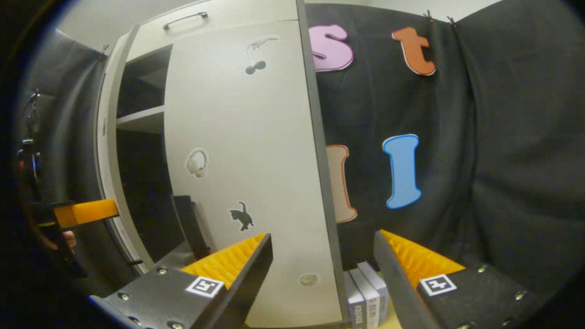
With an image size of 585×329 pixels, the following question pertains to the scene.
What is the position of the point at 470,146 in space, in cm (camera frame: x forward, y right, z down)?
(60.3, 72.3, -7.0)

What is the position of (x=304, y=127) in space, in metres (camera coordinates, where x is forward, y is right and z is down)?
(0.320, 0.019, -0.067)

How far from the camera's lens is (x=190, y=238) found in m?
0.31

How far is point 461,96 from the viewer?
1.871ft

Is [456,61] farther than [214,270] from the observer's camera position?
Yes

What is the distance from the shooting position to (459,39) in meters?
0.57

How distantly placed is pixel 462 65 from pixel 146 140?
1.27 m

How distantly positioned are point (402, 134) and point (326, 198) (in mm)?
484

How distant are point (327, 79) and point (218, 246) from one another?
2.076 feet

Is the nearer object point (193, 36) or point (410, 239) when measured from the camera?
point (193, 36)

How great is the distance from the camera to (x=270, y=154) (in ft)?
1.06

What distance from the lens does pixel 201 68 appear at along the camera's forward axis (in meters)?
0.31

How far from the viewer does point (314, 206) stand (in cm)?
33.4

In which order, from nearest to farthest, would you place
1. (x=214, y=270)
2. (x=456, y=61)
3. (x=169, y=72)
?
(x=214, y=270), (x=169, y=72), (x=456, y=61)

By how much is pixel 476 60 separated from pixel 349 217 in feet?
3.17

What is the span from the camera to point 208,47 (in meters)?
0.31

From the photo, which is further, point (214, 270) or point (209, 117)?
point (209, 117)

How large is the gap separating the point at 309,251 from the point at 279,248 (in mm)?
53

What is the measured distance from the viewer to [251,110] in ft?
1.04

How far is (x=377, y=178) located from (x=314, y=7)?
2.794 feet

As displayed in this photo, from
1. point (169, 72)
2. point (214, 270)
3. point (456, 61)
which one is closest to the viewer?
point (214, 270)

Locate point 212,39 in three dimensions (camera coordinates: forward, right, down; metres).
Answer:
(0.306, -0.167, -0.264)

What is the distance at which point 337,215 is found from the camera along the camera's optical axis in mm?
694
